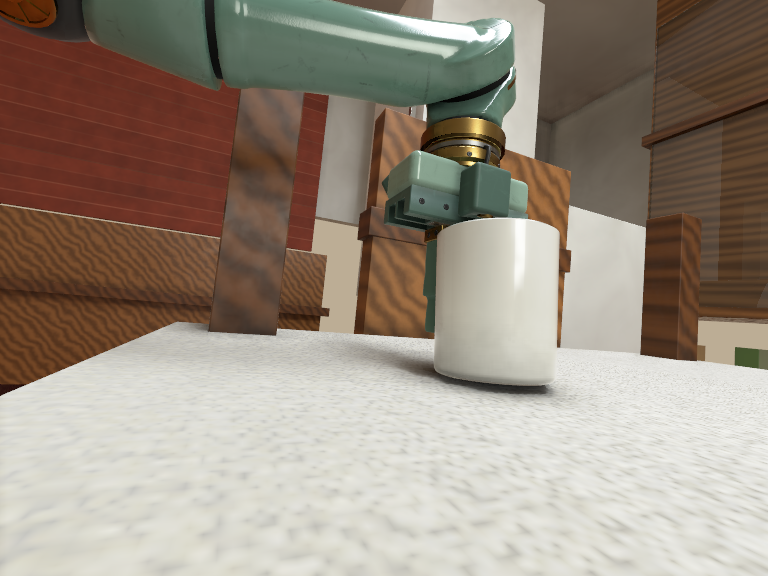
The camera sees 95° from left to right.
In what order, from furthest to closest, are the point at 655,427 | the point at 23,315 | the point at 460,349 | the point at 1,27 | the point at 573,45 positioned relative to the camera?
the point at 573,45 > the point at 1,27 > the point at 23,315 > the point at 460,349 > the point at 655,427

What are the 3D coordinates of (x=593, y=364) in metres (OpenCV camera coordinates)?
(0.253, 0.092, 0.423)

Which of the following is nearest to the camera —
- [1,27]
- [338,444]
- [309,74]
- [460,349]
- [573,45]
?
[338,444]

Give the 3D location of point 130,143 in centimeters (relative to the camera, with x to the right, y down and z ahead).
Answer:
(-173.1, -98.7, 239.1)

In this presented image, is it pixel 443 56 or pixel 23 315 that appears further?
pixel 23 315

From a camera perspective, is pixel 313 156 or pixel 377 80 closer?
pixel 377 80

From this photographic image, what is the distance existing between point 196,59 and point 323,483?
26.8 cm

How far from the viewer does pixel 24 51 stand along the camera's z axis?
7.171ft

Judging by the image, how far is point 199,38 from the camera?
0.720 ft

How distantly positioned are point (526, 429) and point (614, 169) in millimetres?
3917

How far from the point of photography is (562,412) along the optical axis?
163mm

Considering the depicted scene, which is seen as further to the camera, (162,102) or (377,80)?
(162,102)

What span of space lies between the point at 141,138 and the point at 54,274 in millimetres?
1275

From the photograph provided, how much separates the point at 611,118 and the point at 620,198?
0.823 meters

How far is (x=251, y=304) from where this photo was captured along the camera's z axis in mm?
387

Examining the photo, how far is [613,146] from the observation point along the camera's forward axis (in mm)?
3278

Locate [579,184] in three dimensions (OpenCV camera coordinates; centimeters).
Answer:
(199.2, -105.5, 356.8)

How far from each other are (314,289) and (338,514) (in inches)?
80.68

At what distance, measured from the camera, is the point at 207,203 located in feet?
8.426

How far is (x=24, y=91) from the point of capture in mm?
2181

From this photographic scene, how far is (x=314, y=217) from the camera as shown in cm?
287.6

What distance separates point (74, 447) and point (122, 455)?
13mm

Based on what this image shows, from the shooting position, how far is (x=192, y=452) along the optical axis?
3.35 inches
